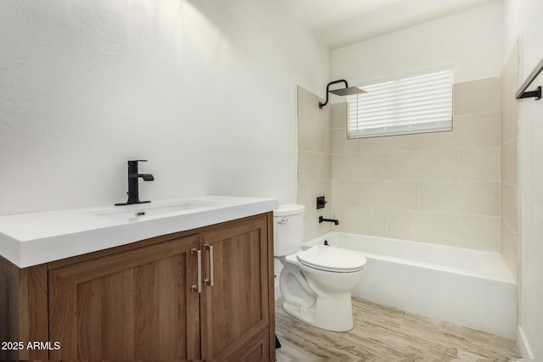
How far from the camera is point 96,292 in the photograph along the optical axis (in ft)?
2.51

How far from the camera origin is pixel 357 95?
3.08 m

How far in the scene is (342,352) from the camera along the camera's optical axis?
1.69 m

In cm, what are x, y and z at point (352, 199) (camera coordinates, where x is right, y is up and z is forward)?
(92, -21, 313)

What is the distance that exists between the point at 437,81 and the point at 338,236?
1856 mm

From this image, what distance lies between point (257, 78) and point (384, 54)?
1.59 metres

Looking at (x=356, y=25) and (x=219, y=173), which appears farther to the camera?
(x=356, y=25)

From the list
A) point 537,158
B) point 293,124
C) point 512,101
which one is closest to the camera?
point 537,158

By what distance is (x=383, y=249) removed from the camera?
9.48ft

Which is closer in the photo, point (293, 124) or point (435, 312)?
point (435, 312)

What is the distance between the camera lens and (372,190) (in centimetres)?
300

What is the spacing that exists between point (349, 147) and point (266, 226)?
6.63ft

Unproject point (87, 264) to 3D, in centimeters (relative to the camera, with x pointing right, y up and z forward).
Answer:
(-49, -22, 74)

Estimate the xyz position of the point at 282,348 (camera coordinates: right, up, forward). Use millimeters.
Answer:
(67, -1052, 1737)

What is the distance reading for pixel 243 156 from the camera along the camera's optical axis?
203 cm

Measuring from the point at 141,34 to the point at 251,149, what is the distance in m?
1.01

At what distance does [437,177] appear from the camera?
8.68 feet

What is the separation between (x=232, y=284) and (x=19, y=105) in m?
1.08

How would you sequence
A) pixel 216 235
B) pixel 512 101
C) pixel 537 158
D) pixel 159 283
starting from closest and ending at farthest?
1. pixel 159 283
2. pixel 216 235
3. pixel 537 158
4. pixel 512 101

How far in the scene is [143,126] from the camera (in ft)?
4.69

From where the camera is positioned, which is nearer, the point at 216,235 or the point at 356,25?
the point at 216,235

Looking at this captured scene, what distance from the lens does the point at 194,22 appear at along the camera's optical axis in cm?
167

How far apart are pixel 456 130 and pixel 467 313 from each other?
157cm
